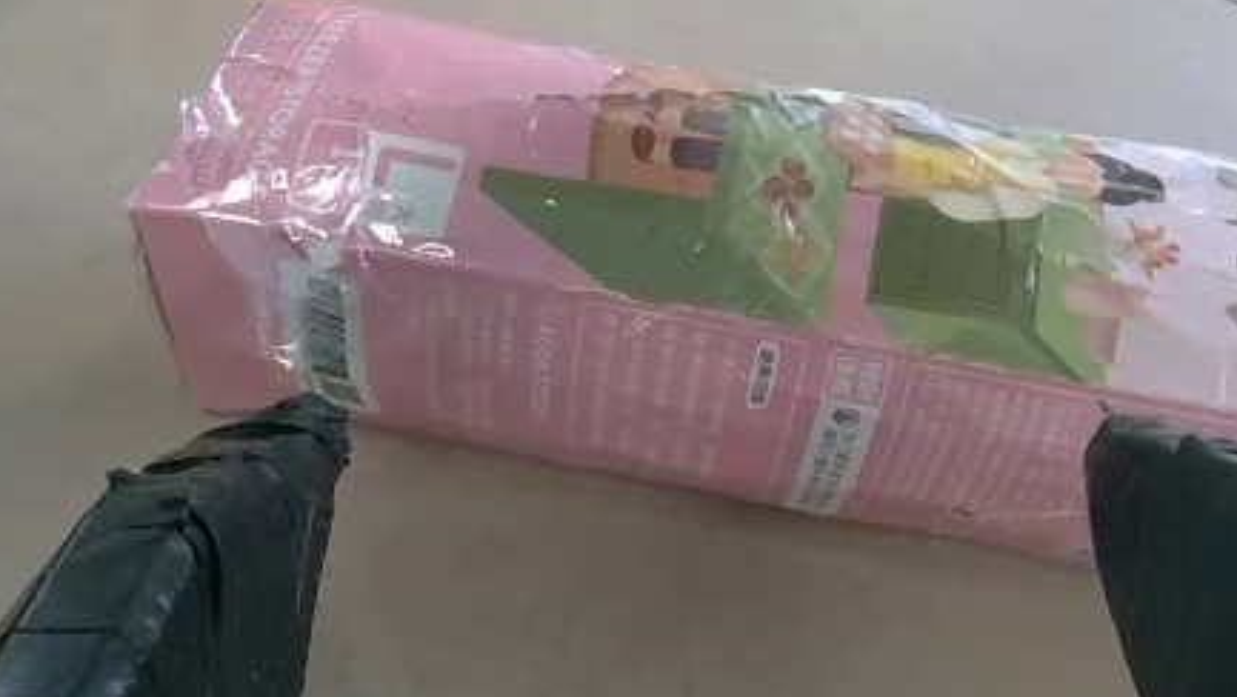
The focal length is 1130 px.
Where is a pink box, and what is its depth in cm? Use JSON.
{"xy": [827, 304], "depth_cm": 15.0}
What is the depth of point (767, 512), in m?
0.18
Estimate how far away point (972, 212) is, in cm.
15.8
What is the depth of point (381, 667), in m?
0.16
